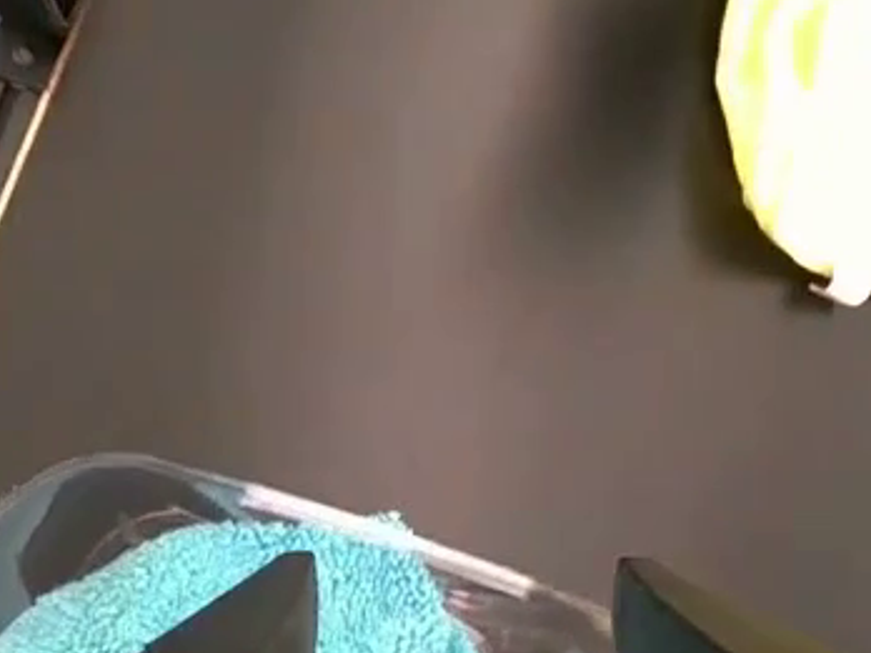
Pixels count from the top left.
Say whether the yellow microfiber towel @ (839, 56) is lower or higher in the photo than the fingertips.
Higher

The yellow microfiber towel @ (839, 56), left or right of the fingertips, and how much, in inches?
Right 6.6 inches

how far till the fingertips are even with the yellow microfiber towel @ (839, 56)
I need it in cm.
Approx. 26.5 centimeters

